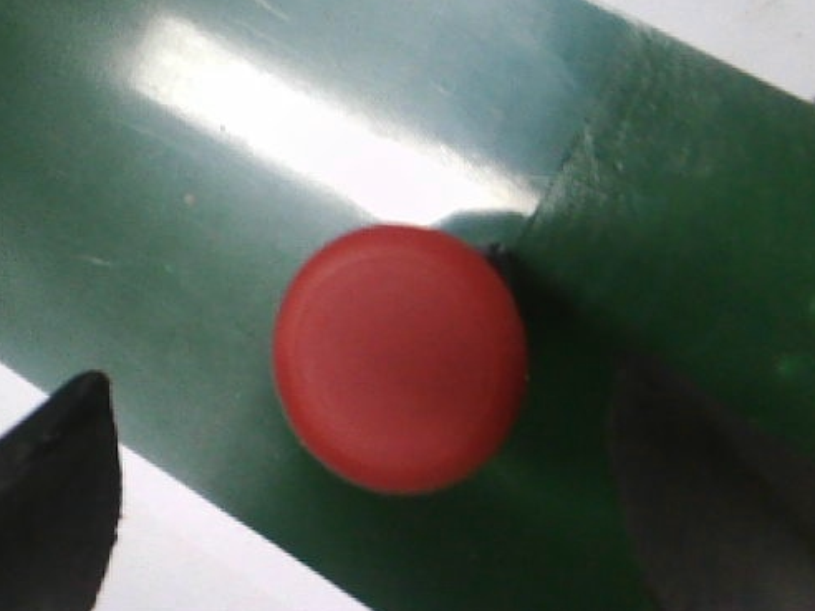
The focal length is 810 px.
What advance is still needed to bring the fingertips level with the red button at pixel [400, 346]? approx. 16 mm
